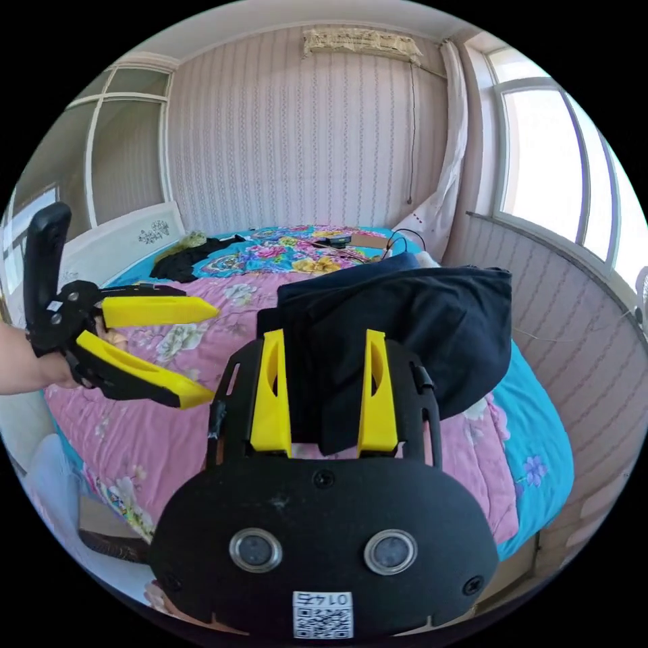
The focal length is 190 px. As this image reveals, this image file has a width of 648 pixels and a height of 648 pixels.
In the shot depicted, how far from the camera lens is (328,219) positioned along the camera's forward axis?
5.360ft

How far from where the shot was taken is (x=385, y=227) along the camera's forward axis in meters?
1.622

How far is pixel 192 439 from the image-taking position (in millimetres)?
266

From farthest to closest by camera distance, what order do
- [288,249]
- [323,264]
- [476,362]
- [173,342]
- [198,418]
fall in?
[288,249] → [323,264] → [173,342] → [198,418] → [476,362]

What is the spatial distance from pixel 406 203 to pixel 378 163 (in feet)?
1.480

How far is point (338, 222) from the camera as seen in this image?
1649 millimetres

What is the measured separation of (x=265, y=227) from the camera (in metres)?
1.683

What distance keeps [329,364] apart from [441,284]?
0.194 metres

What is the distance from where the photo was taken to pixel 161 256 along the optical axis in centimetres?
106.5

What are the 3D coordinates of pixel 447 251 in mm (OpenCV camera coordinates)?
(1190, -774, 1520)

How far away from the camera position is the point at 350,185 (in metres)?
1.409

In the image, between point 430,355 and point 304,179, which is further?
point 304,179

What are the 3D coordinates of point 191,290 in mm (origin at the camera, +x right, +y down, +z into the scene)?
(-582, -176, 691)

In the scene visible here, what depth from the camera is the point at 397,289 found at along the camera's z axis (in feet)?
0.841

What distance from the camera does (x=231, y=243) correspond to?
1259 mm

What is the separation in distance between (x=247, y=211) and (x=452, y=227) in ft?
6.596

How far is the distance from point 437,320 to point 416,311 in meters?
0.030

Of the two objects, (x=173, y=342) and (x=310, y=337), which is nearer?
(x=310, y=337)

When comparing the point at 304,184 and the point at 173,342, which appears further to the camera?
the point at 304,184

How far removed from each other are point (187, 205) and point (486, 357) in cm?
259.2

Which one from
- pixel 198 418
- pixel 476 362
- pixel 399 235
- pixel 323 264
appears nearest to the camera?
pixel 476 362

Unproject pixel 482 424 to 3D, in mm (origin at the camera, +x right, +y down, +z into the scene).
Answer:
(321, 189, 276)

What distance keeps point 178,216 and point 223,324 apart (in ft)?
6.900
